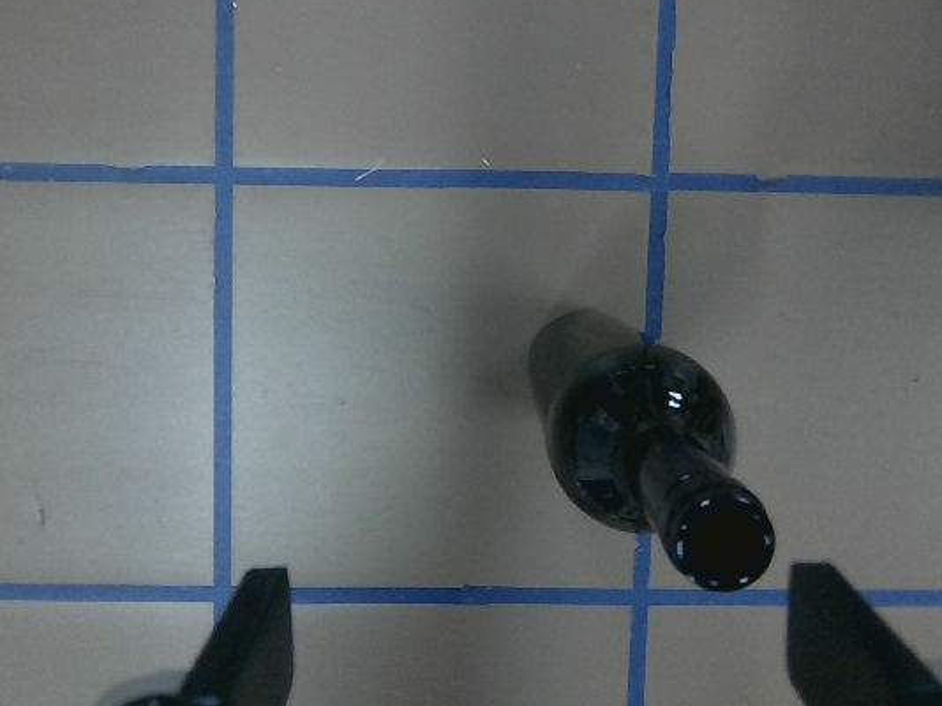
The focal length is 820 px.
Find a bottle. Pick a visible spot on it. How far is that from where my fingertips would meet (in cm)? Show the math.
Where the fingertips would meet: pixel (533, 584), depth ≈ 16.0 cm
Bottle: pixel (639, 433), depth ≈ 28.1 cm
Ahead = object depth - fingertip depth = 28.1 - 16.0 = 12.1 cm
Right of the fingertips ≈ 4.5 cm
Down from the fingertips ≈ -0.8 cm
Distance = √(ahead² + right² + down²) = √(12.1² + 4.5² + (-0.8)²) = 12.9 cm
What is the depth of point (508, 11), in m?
0.44
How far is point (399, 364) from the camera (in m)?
0.46
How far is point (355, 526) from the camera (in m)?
0.47
